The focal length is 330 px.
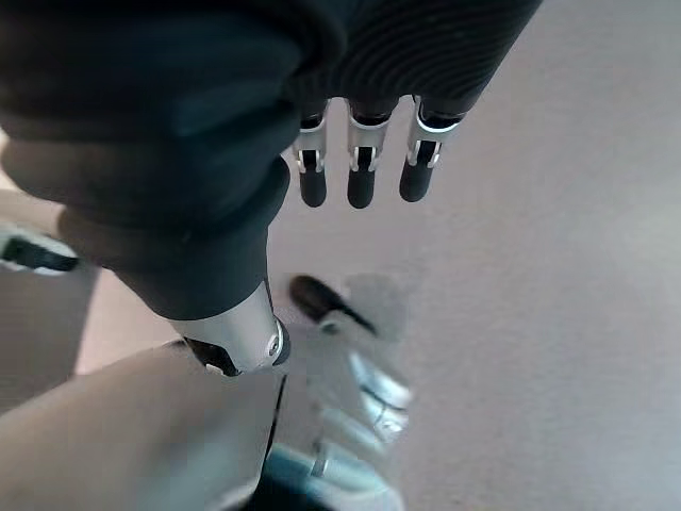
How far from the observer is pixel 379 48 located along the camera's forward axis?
3.03 inches

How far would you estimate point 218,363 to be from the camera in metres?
0.131

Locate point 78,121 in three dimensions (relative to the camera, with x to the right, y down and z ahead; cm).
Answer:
(-4.1, -2.5, 5.6)

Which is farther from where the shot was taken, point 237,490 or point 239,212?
point 237,490

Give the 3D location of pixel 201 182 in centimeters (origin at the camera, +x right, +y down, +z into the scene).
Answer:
(-2.5, -1.8, 6.8)

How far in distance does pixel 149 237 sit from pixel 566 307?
28.41 inches

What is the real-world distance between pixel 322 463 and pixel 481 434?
1.739ft

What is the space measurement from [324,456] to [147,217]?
164mm

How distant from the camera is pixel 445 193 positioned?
659mm

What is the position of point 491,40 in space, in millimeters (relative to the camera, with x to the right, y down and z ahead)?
(38, -52, 77)

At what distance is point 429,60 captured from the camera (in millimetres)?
81

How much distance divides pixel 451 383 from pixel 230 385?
520 mm

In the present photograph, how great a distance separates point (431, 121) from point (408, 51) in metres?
0.061

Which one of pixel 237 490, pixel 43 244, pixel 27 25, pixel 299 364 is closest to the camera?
pixel 27 25

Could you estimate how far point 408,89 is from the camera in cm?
9.2

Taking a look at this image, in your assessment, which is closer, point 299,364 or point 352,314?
point 299,364

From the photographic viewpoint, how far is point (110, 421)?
0.543 feet

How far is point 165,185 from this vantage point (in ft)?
0.217

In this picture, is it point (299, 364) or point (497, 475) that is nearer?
point (299, 364)

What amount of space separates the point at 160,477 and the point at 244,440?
40 mm

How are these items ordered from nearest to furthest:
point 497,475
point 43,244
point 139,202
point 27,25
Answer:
point 27,25, point 139,202, point 497,475, point 43,244

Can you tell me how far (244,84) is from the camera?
0.061 meters

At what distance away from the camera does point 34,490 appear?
0.453ft
